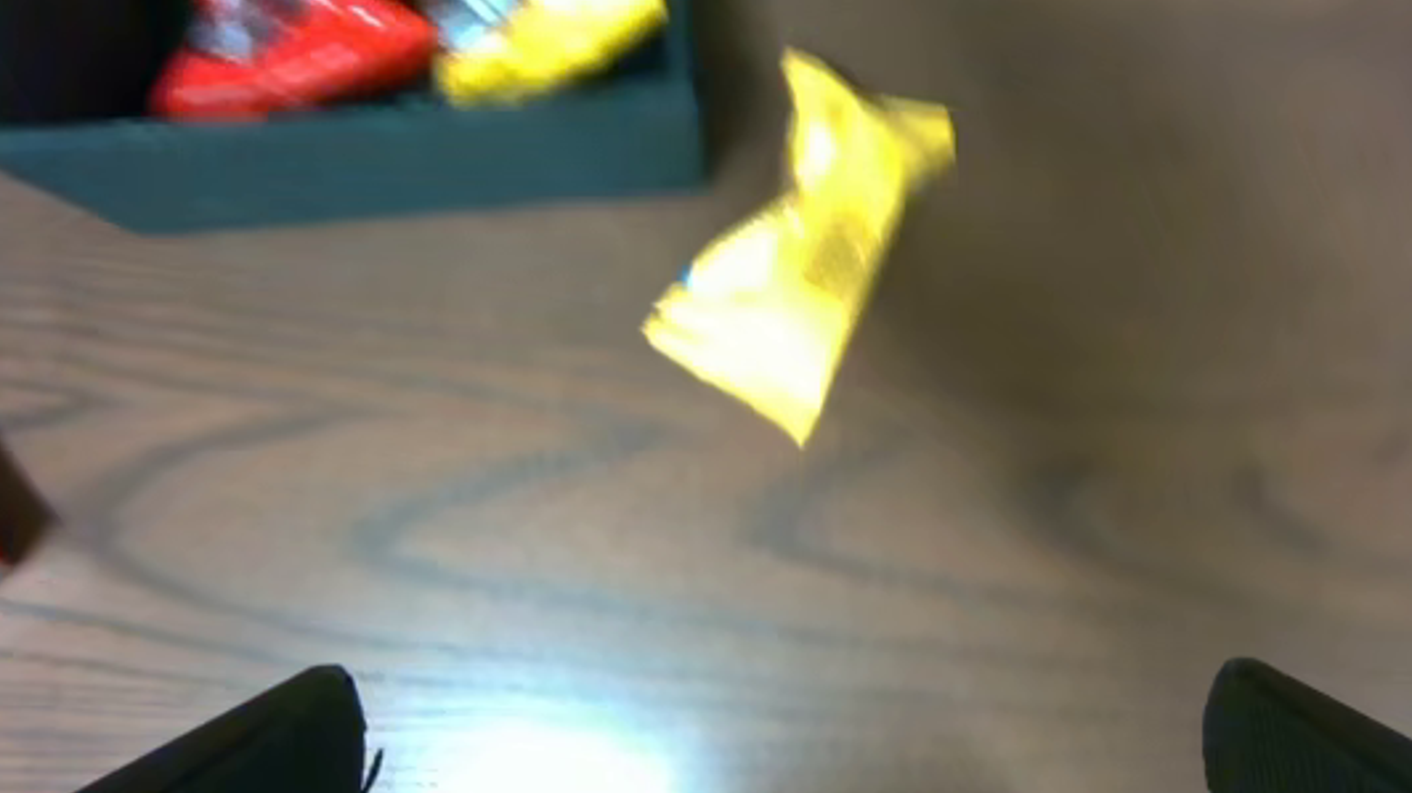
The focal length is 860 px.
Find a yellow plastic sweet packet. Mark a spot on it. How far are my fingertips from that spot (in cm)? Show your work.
Where the fingertips would meet: at (768, 731), depth ≈ 9.5 cm
Yellow plastic sweet packet: at (757, 316), depth ≈ 29.1 cm
Forward = object depth - fingertip depth = 29.1 - 9.5 = 19.6 cm
Right of the fingertips ≈ -0.4 cm
Down from the fingertips ≈ -6.8 cm
Distance = √(forward² + right² + down²) = √(19.6² + (-0.4)² + (-6.8)²) = 20.7 cm
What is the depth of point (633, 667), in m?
0.297
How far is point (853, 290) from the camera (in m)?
0.294
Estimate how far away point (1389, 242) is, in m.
0.323
